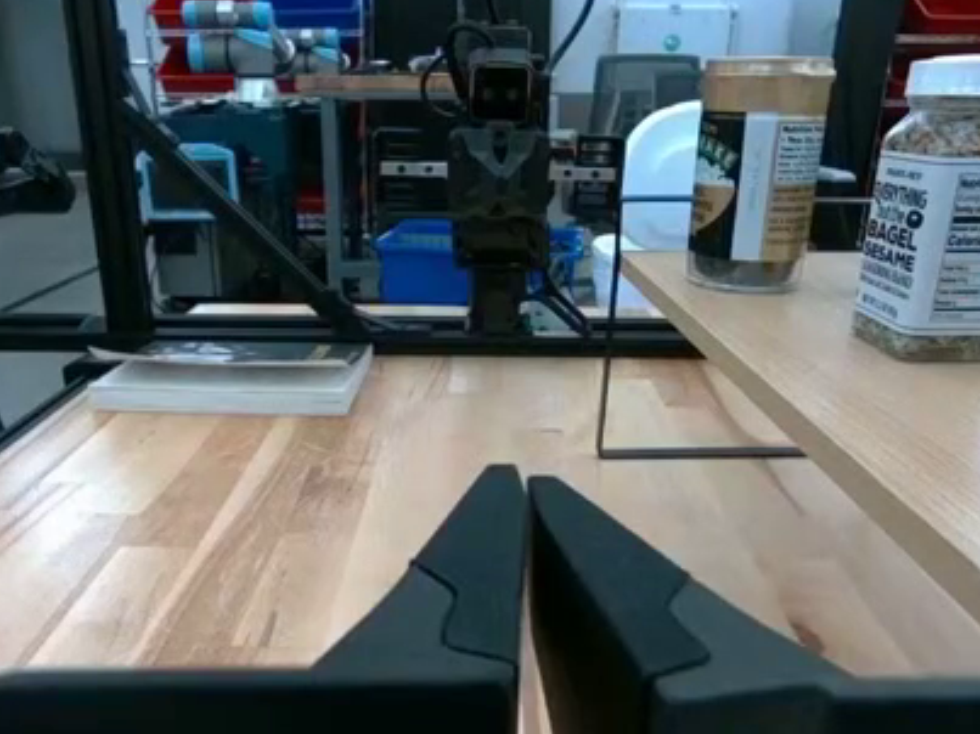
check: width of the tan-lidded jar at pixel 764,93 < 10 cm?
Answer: yep
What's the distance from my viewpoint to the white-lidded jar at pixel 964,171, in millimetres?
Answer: 269 mm
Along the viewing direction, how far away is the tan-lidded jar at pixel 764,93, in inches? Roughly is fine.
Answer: 14 in
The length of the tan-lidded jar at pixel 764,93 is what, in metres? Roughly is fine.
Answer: 0.11 m
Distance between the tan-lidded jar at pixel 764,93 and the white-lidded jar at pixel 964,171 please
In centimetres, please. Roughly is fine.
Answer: 12 cm
